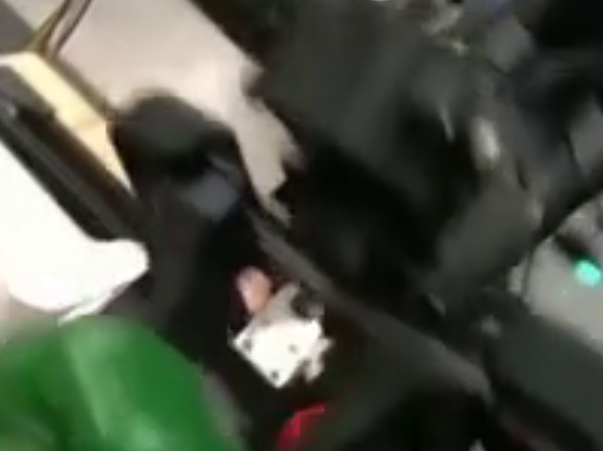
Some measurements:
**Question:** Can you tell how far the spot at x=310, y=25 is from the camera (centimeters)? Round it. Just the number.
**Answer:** 26

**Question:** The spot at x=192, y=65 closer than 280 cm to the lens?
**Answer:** no

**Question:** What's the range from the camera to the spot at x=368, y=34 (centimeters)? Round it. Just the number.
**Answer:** 25

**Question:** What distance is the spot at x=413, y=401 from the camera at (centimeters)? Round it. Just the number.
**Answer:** 26

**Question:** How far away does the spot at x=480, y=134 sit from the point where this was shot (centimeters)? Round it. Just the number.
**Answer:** 26

